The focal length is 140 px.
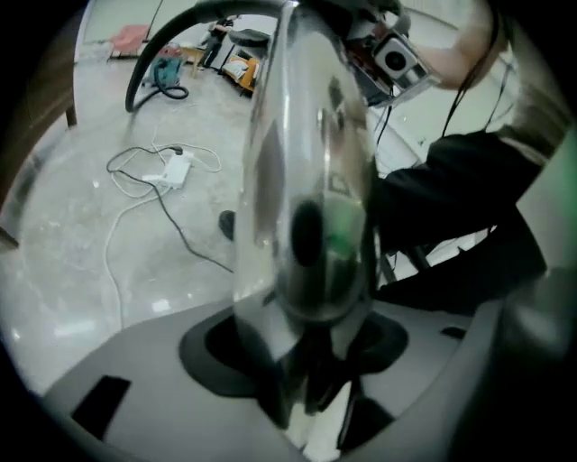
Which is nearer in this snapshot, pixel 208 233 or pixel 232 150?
pixel 208 233

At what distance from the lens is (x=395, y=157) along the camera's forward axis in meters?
0.709

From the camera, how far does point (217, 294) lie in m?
0.367

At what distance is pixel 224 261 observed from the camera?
1.410 feet

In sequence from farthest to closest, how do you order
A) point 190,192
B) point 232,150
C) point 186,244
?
point 232,150
point 190,192
point 186,244

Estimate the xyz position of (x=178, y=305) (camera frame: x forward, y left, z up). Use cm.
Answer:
(28.5, 30.8, -20.7)

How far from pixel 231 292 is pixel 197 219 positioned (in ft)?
0.925

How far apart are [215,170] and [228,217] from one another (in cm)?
32.2

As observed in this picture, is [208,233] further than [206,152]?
No

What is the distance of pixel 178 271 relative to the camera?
1.066 ft

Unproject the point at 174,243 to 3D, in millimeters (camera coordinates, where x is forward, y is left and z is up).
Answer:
(352, 365, -40)

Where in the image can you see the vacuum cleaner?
(168, 72)

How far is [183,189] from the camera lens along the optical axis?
445 mm

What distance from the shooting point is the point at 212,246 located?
427 mm

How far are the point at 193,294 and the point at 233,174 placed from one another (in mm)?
585

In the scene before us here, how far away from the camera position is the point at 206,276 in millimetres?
372

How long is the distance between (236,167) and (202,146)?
23.5 centimetres

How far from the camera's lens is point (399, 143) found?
66.1 cm
